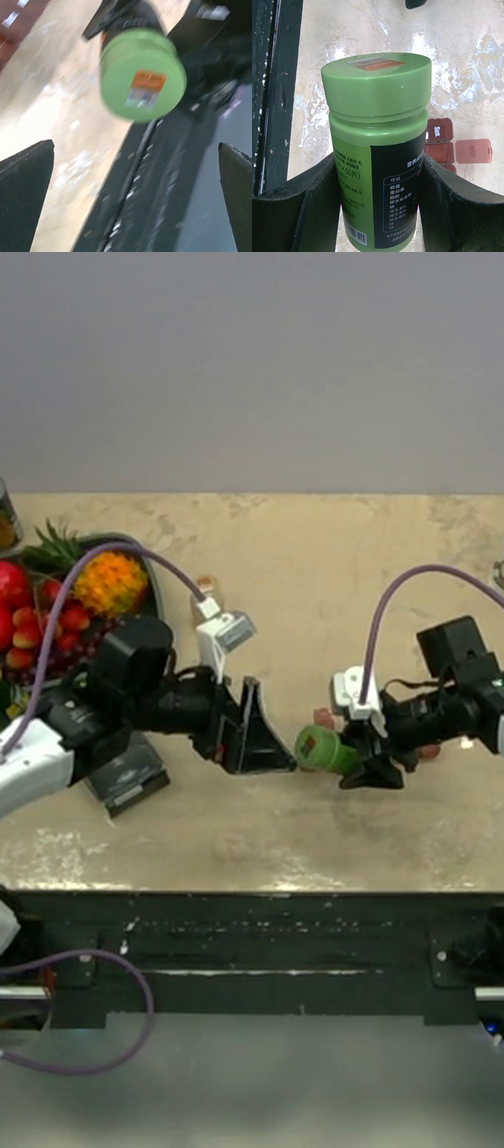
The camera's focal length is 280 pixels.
- Where is the strip near 15,8 left-right relative to the gripper fingers, and how far? Answer in cm.
- Looks like 12.6 cm left.
- Along the approach direction, how far must the gripper still advance to reach the strip near 15,8? Answer in cm.
- It's 17.7 cm.
